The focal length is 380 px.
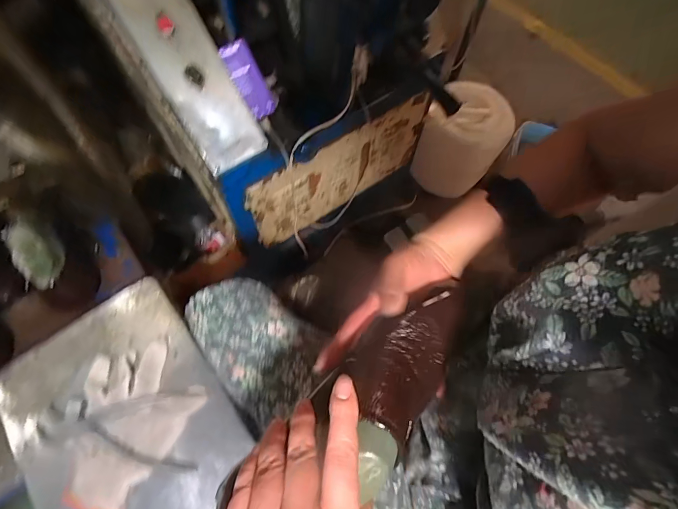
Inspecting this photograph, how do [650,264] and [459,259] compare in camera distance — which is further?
[459,259]

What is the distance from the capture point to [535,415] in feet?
0.727

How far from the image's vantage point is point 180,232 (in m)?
1.020

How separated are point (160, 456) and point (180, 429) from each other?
0.108ft

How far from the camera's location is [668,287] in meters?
0.186

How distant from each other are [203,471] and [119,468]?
0.305 ft

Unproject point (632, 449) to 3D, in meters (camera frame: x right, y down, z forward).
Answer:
(0.128, 0.085, 0.163)

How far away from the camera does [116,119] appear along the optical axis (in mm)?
1382

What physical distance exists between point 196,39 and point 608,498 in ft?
2.707

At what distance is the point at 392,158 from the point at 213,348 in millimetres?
906

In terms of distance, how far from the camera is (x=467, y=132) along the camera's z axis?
1.303 m

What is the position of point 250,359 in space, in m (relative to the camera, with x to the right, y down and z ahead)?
(-0.103, 0.122, 0.436)

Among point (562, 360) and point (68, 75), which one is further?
point (68, 75)

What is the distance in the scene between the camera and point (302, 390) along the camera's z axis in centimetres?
42.2

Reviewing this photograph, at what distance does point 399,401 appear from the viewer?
285 mm

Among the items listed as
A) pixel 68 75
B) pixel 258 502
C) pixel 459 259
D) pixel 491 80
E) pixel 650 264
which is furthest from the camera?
pixel 491 80

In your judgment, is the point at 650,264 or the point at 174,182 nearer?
the point at 650,264

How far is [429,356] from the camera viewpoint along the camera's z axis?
1.089ft

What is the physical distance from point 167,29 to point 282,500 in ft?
2.479

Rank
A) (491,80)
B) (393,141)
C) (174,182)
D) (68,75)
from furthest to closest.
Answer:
(491,80) > (68,75) > (393,141) > (174,182)

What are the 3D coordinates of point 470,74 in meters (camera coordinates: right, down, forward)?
(0.618, -0.847, 1.766)

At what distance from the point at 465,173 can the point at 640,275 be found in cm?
133.0

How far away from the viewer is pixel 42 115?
131.5 centimetres
